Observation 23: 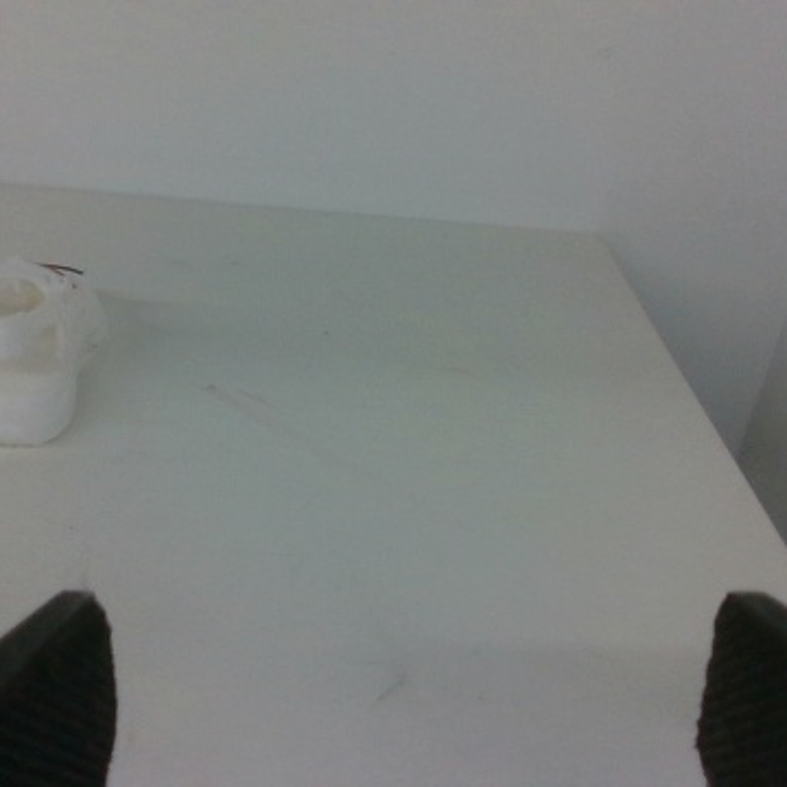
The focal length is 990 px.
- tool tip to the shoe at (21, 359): 33.1 centimetres.
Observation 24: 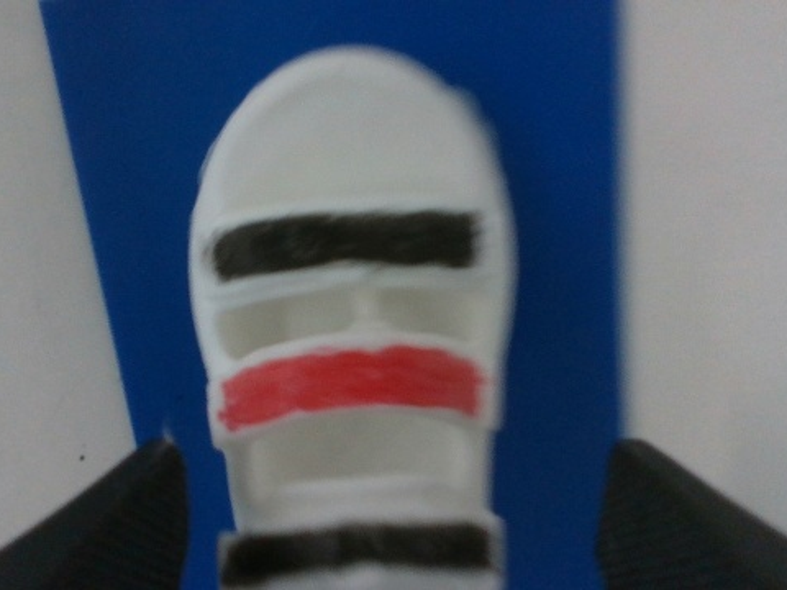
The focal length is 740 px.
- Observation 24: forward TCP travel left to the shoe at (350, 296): 1.1 centimetres.
